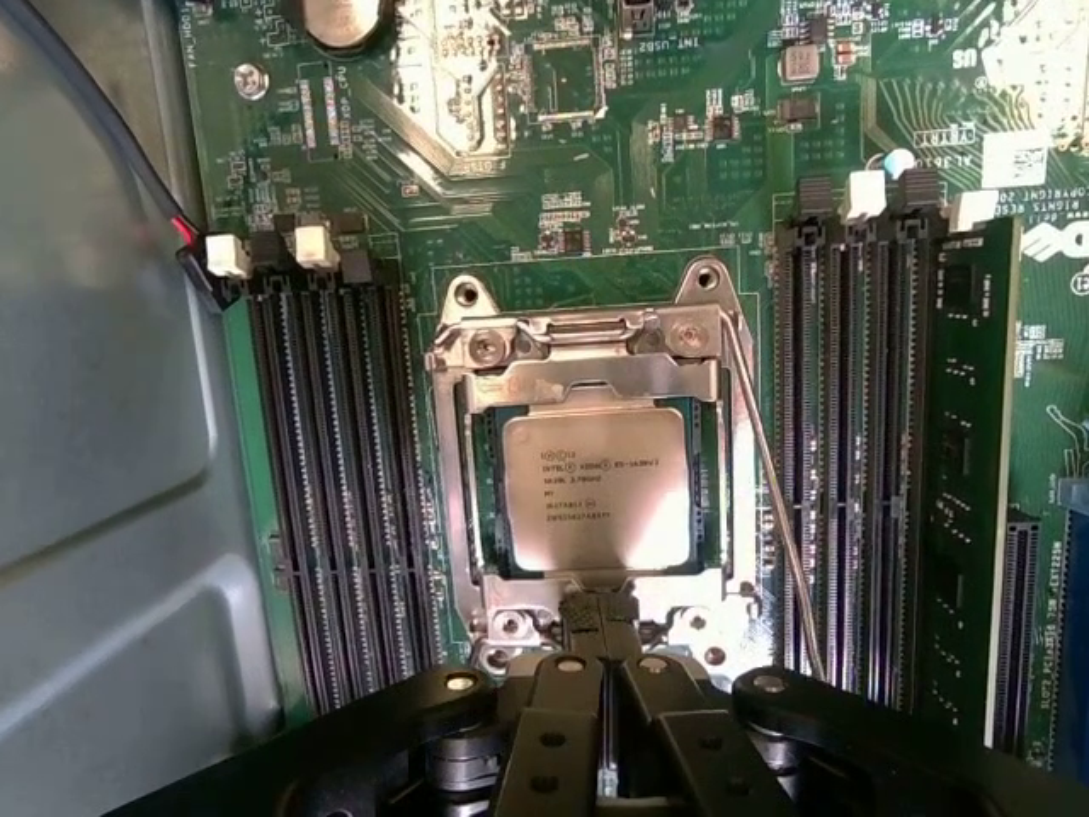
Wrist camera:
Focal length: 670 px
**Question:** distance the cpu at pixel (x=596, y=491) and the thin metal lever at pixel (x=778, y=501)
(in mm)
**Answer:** 44mm

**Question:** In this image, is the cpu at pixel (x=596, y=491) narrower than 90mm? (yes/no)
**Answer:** Yes

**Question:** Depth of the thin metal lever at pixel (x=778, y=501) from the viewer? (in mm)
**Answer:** 160mm

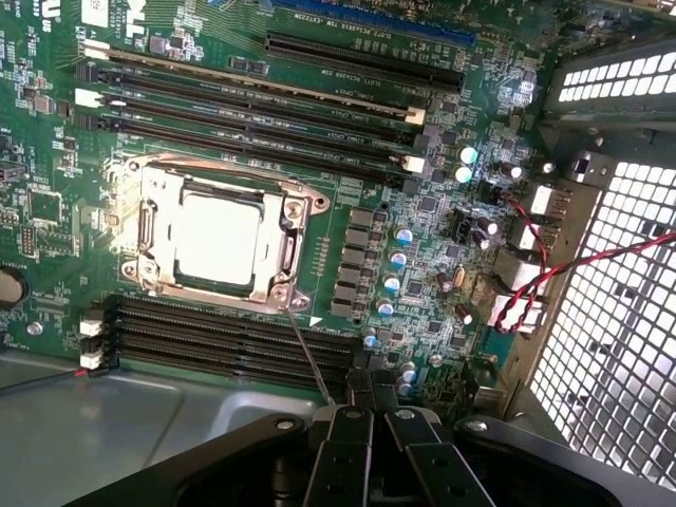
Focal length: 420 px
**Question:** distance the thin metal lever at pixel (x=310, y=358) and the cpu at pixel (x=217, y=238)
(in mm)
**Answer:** 83mm

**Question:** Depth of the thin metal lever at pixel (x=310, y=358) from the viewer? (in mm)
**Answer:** 231mm

